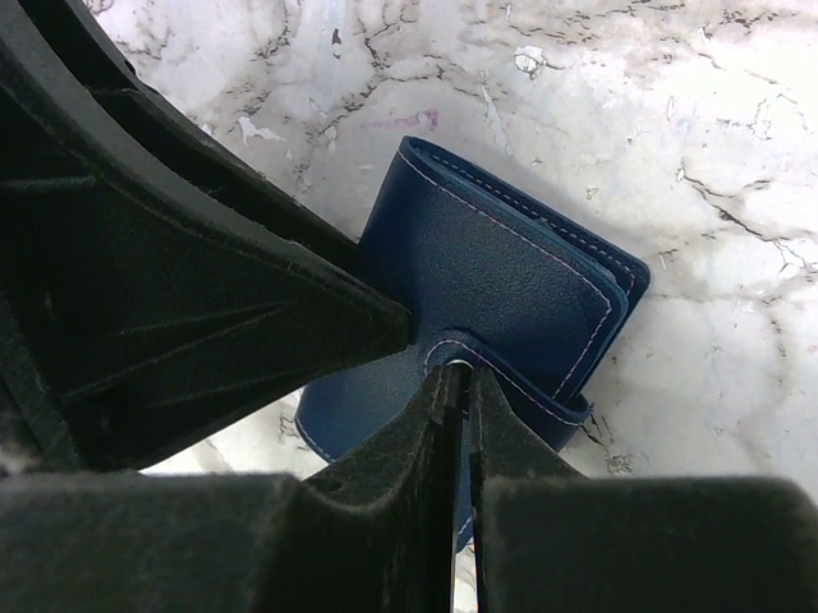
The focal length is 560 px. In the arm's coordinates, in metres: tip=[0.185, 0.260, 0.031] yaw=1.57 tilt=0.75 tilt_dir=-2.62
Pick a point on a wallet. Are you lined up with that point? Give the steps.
Wallet: pixel (517, 287)
Spot straight below the gripper: (498, 356)
Offset right in the picture ~ 0.014 m
Offset up in the picture ~ 0.026 m
Picture right, in the arm's axes = (cos(yaw), sin(yaw)) = (cos(1.57), sin(1.57)) = (0.001, 1.000)
Picture up, in the arm's axes = (-sin(yaw), cos(yaw)) = (-1.000, 0.001)
Move = offset right * picture right + offset up * picture up = 0.014 * (0.001, 1.000) + 0.026 * (-1.000, 0.001) = (-0.026, 0.014) m
New position = tip + move = (0.185, 0.260) + (-0.026, 0.014) = (0.159, 0.274) m
Length of the move = sqrt((-0.026)**2 + 0.014**2) = 0.030 m
Lined up (within 0.02 m)? 0.030 >= 0.02, so no
